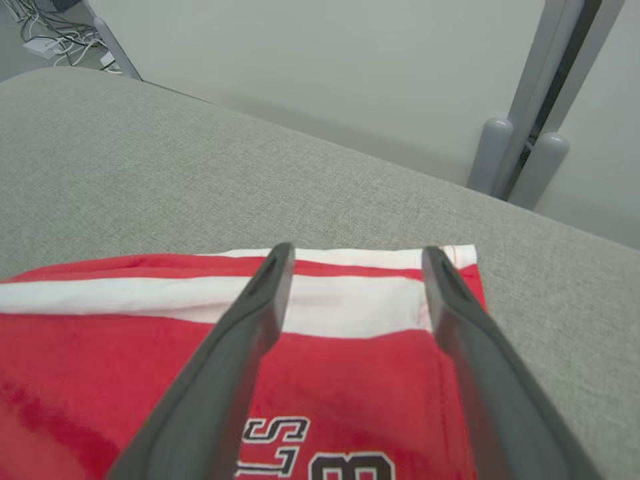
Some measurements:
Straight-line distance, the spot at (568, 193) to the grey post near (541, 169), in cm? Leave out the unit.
6.2
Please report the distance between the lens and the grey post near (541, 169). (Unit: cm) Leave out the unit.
40.3
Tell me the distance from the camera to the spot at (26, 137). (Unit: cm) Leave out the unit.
32.7
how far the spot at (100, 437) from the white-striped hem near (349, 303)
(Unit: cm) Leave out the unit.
11.9
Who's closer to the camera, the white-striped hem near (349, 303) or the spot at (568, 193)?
white-striped hem near (349, 303)
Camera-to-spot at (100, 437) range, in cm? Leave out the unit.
14.3
